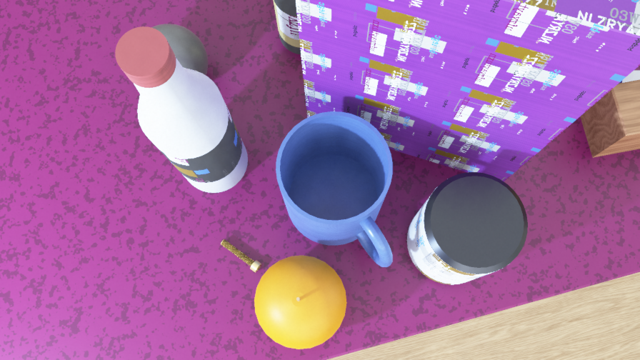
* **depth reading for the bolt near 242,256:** 55 centimeters.
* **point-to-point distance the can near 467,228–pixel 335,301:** 12 centimeters.
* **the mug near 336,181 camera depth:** 57 centimeters.
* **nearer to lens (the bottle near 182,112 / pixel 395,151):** The bottle near 182,112.
